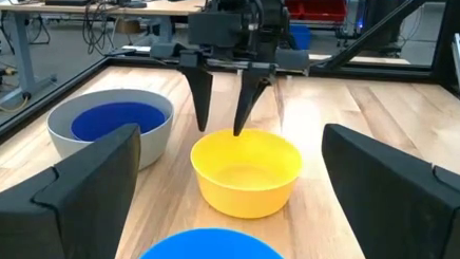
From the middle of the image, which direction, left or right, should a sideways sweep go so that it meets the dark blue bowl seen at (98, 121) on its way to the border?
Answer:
left
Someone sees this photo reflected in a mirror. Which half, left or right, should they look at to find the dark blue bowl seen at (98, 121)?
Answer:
right
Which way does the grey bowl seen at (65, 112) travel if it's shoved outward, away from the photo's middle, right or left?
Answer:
left
